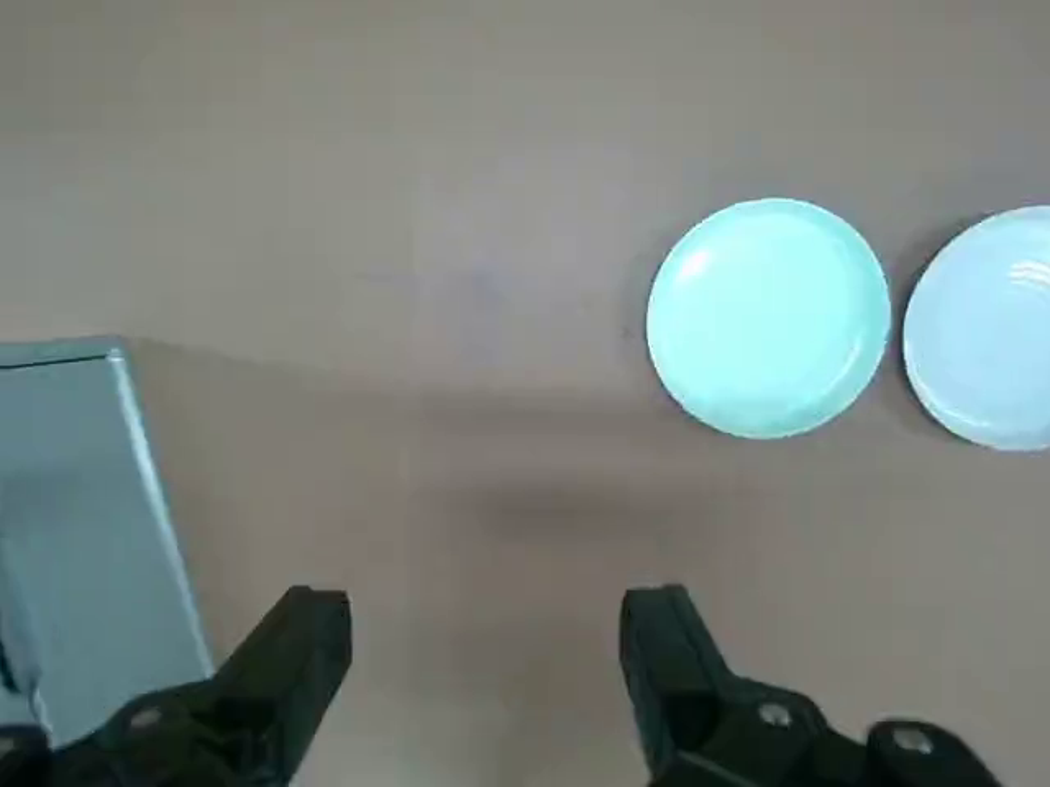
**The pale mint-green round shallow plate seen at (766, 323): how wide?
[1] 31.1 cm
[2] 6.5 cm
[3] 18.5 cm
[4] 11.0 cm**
[3] 18.5 cm

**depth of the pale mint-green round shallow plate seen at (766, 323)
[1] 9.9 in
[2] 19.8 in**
[2] 19.8 in

